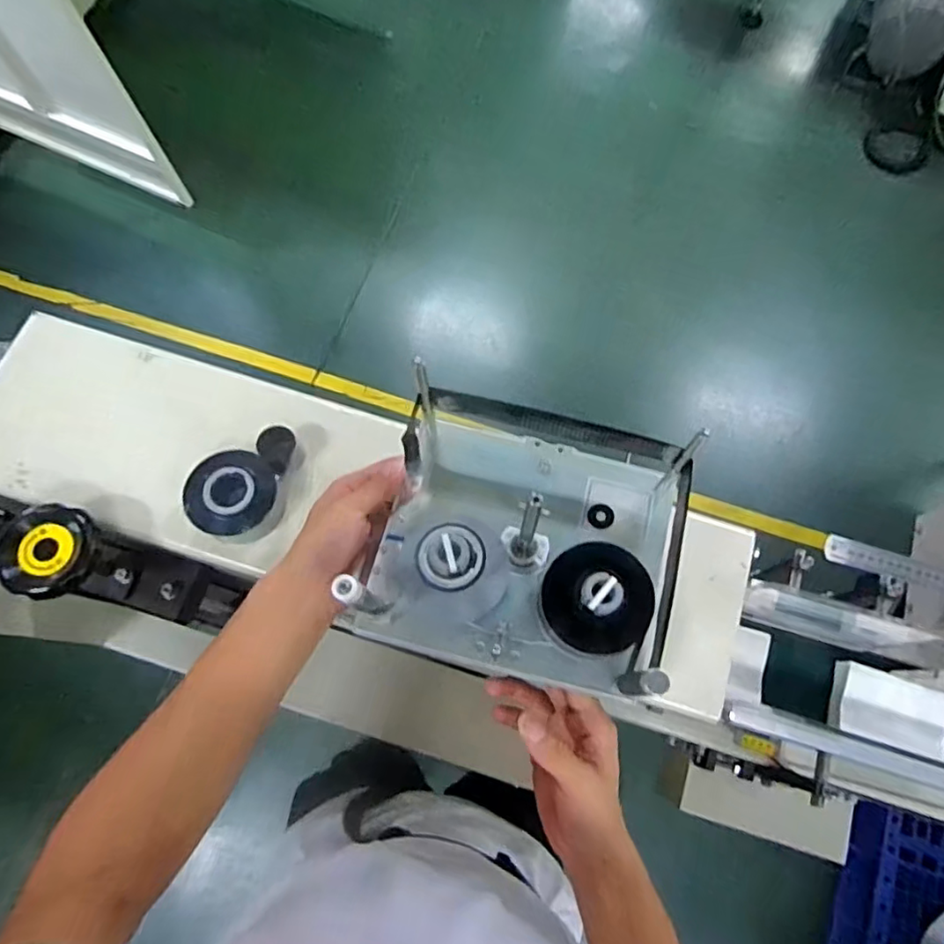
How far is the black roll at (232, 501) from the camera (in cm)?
50.1
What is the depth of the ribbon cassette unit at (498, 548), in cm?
41.8
